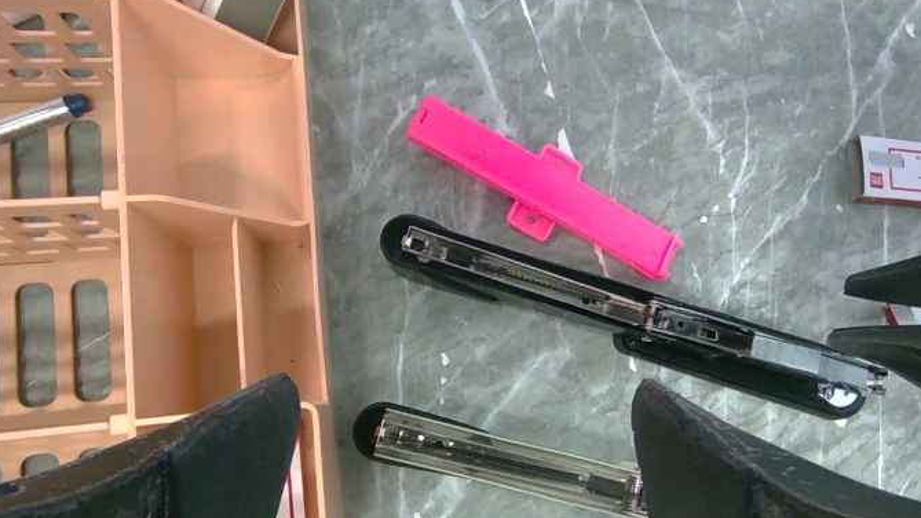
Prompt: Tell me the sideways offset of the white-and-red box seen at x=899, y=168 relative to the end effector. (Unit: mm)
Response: right: 259 mm

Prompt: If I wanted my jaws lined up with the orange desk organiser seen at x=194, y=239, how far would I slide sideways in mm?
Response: left: 127 mm

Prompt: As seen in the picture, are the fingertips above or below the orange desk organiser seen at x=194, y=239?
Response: below

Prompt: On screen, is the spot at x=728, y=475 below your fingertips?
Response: yes

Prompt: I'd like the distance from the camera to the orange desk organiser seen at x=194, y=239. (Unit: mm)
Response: 267 mm

